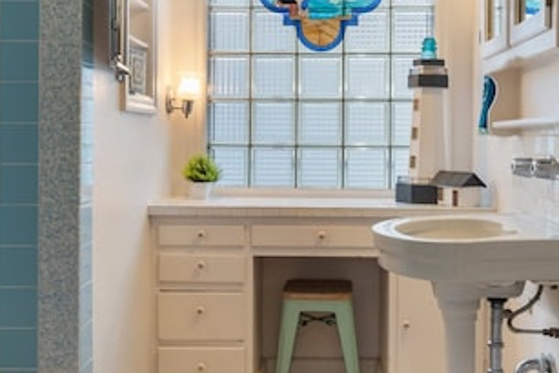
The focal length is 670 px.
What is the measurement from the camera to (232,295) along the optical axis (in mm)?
2641

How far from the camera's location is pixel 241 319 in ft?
8.69

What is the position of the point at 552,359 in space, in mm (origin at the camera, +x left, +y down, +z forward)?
(-732, 461, 1769)

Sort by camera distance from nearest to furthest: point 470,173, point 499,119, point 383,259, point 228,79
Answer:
point 383,259 → point 499,119 → point 470,173 → point 228,79

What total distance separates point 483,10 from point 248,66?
1237 millimetres

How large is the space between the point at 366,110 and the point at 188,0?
37.7 inches

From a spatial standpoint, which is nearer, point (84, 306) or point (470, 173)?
point (84, 306)

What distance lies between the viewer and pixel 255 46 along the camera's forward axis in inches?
122

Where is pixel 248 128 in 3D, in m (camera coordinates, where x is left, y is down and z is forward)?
(0.14, -0.28, 3.12)

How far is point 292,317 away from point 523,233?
1243 mm

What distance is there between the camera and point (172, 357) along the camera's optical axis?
2674 millimetres

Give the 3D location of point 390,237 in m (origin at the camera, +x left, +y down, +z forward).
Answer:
(-0.28, 0.13, 1.66)

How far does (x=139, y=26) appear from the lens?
2.62m

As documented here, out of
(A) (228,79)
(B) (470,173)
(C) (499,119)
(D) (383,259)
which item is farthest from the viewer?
(A) (228,79)

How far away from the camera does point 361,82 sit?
3.08 metres

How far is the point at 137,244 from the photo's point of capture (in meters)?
2.47

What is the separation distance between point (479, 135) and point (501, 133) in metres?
0.57

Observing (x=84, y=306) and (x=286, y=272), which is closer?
(x=84, y=306)

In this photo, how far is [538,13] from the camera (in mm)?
1566

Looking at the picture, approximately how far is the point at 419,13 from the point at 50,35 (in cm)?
177

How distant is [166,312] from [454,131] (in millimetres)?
1443

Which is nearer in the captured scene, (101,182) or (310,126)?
(101,182)

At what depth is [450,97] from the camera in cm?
291
